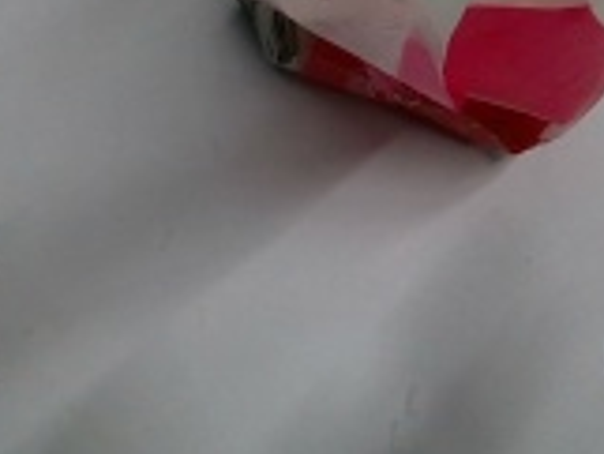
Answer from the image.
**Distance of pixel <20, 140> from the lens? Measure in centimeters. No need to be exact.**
14 centimeters.

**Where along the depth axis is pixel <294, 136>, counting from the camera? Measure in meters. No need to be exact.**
0.15 meters.

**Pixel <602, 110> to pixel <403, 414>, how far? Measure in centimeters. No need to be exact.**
8 centimeters.

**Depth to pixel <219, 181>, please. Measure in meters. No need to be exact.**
0.15 meters.

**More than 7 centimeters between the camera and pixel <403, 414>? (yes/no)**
Yes.

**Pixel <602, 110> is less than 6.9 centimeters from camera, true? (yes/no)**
No.

